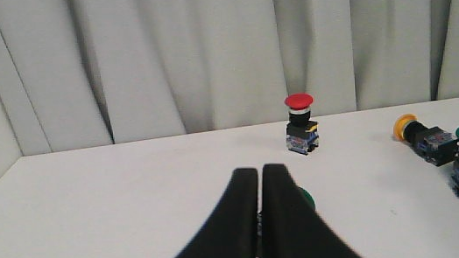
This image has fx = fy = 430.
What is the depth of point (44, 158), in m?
0.66
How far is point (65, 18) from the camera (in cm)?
60.5
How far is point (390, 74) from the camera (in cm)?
66.3
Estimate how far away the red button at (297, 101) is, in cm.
55.3
